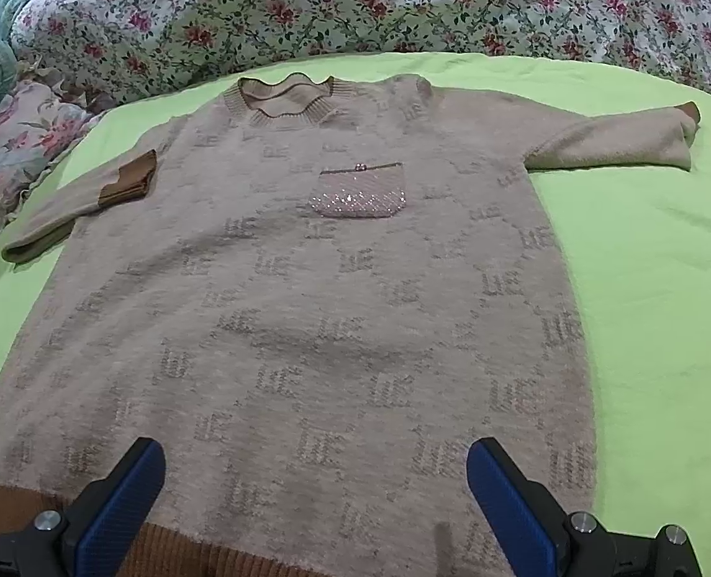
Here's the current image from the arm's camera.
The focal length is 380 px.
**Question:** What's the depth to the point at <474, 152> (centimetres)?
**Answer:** 31.4

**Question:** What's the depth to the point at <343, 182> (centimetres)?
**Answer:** 33.1

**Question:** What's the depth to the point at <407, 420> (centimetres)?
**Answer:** 17.3

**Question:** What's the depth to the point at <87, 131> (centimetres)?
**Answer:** 54.4

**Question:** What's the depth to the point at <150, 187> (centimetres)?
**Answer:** 38.7

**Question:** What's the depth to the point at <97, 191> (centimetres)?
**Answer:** 38.4

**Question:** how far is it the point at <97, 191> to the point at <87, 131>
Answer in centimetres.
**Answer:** 29.9

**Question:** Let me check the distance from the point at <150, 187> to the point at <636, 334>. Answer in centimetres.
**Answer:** 47.5

